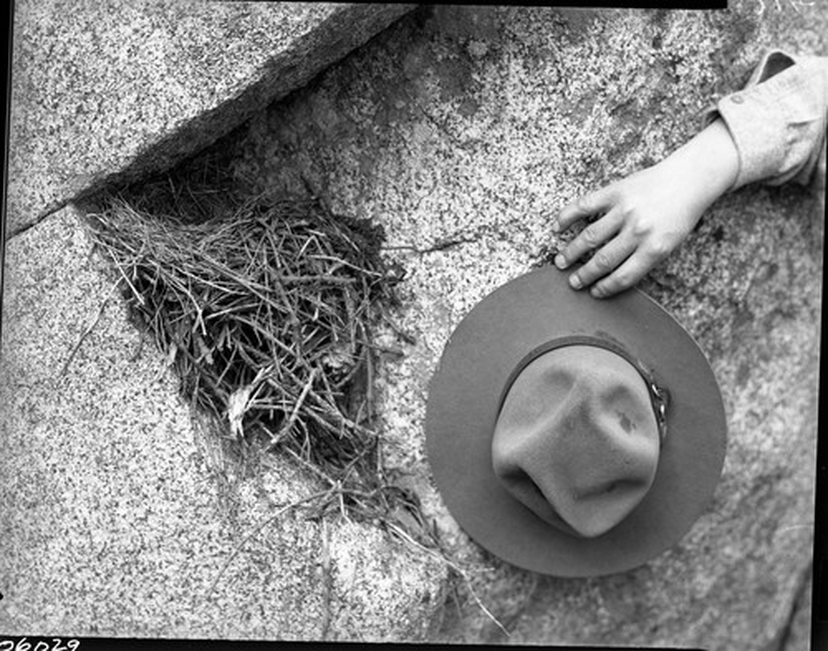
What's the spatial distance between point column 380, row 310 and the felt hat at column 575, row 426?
About 0.29 m
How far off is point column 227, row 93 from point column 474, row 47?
About 0.28 m
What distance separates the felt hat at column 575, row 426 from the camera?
About 1.46 m
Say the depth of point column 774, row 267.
About 1.67 m
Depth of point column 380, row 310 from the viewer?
About 1.63 m
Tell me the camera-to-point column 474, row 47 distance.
About 1.60 m
